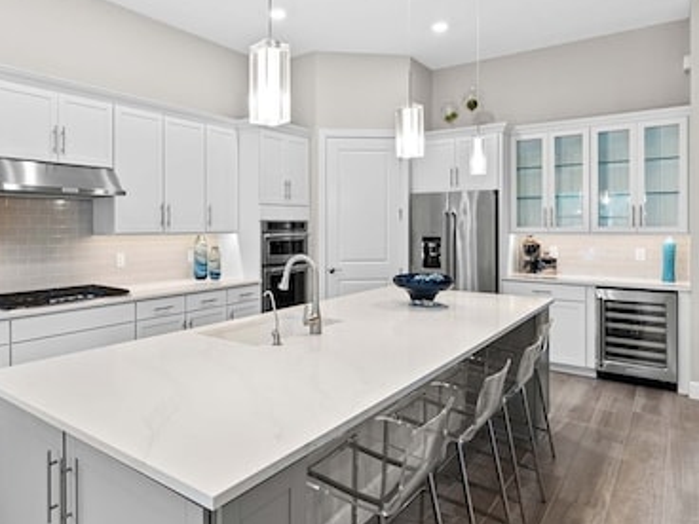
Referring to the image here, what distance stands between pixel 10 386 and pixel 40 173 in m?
1.99

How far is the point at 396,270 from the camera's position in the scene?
18.2ft

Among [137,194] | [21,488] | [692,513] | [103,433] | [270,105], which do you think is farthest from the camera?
[137,194]

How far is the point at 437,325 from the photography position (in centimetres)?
277

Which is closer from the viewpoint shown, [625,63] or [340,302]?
[340,302]

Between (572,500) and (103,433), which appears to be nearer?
(103,433)

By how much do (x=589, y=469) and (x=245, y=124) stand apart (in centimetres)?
369

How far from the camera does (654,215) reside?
4.95 meters

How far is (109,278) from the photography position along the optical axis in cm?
403

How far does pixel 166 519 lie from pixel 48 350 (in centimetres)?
237

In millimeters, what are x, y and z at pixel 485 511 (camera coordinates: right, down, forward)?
(626, 1184, 2754)

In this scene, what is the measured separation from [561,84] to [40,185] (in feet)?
16.4

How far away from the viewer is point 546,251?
569 centimetres

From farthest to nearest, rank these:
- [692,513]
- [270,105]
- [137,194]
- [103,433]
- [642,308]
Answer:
[642,308] → [137,194] → [692,513] → [270,105] → [103,433]

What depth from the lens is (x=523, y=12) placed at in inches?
181

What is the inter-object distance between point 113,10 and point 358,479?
12.8 feet

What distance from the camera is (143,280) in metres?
4.33

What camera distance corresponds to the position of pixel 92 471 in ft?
4.53

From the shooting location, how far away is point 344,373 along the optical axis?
190 cm

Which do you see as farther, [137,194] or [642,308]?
[642,308]

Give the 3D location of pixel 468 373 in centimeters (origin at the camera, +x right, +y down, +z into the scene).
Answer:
(66, 63, 322)

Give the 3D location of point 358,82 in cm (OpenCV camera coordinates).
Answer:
(7, -193, 547)

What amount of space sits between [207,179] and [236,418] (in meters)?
3.41
